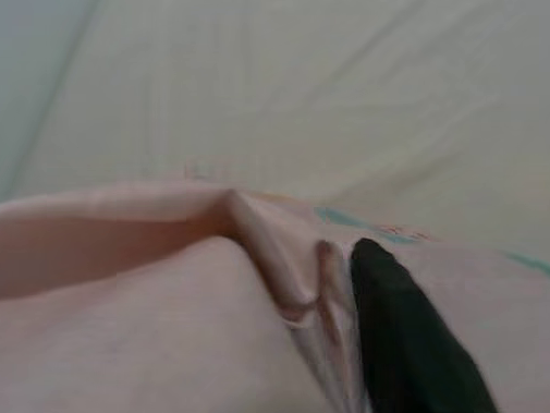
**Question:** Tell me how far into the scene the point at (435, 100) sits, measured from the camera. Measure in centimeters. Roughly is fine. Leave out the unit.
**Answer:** 39

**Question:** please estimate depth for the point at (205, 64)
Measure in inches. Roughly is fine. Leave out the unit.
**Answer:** 23

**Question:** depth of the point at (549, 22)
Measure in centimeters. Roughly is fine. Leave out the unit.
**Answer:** 36

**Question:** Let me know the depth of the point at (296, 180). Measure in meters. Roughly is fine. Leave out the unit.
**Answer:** 0.44

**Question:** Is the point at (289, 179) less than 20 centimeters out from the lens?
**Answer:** no

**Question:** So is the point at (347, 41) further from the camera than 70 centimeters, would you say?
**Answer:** no

